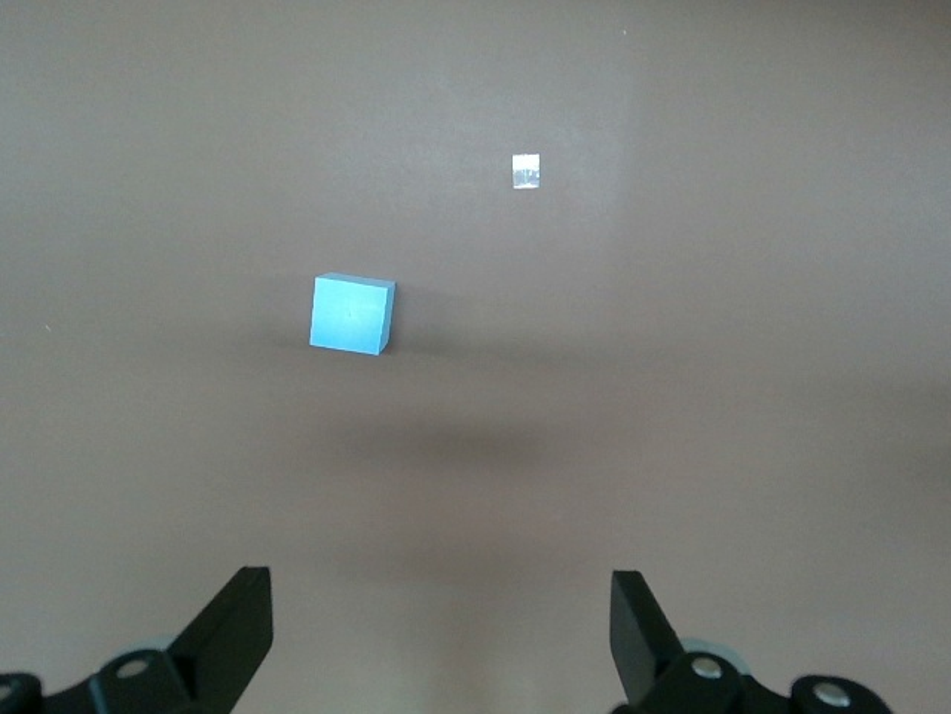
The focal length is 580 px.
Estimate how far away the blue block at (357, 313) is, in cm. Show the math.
Actual size: about 6.5 cm
Edge pixels: (314, 308), (389, 318)
Size in pixels = sqrt((389 - 314)^2 + (318 - 308)^2) = 76 px
Depth = focal length * actual size / size in pixels = 580 * 6.5 / 76 = 49.6 cm
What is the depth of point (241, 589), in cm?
13.6
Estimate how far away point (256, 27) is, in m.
0.493
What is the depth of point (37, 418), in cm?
57.1
